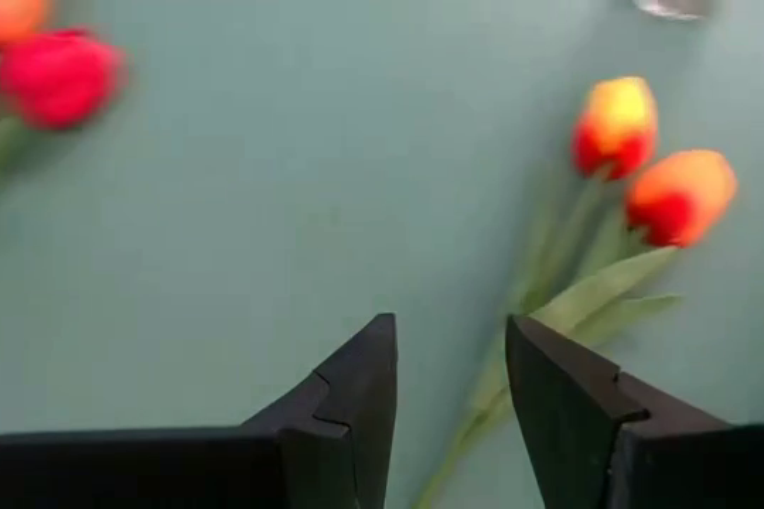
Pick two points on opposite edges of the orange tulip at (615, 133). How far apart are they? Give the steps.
Actual size: about 4.3 cm
Edge pixels: (615, 79), (615, 177)
Apparent size = 177 - 79 = 98 px
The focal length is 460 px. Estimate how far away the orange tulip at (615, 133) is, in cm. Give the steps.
Depth = focal length * actual size / apparent size = 460 * 4.3 / 98 = 20.2 cm
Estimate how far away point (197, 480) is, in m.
0.035
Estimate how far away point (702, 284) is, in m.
0.201
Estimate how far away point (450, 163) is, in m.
0.214
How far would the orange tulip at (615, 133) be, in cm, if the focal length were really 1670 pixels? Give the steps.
Depth = focal length * actual size / apparent size = 1670 * 4.3 / 98 = 73.3 cm
